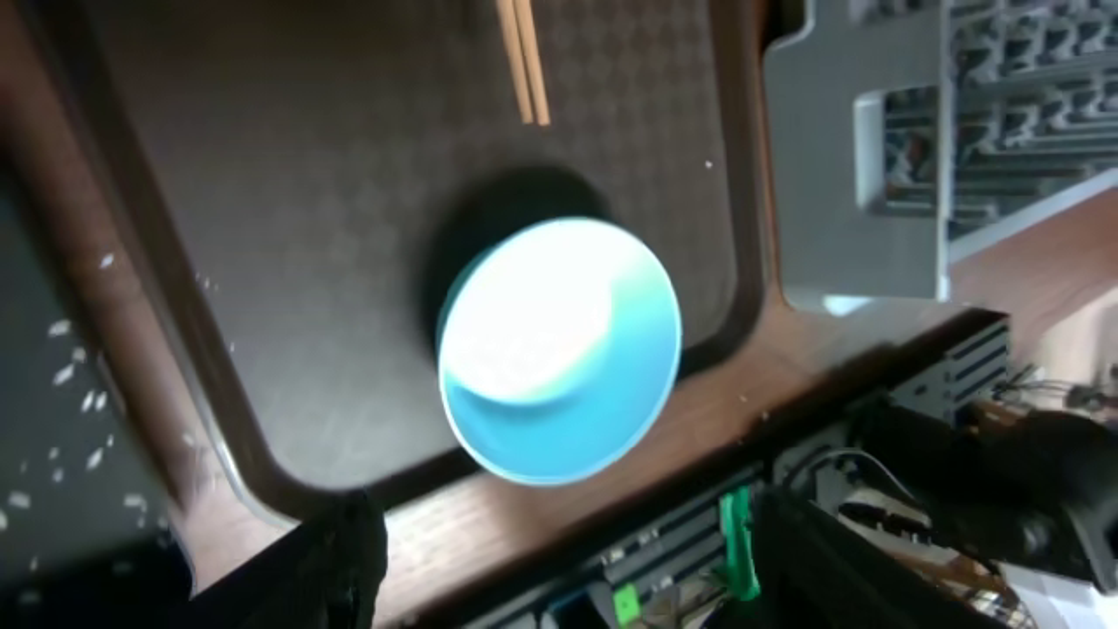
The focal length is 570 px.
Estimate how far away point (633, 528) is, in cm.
33.6
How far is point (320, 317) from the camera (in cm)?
24.3
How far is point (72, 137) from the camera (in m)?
0.194
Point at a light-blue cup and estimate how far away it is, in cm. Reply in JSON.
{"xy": [561, 334], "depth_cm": 30.0}
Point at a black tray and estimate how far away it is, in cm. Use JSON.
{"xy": [301, 121], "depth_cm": 22.5}
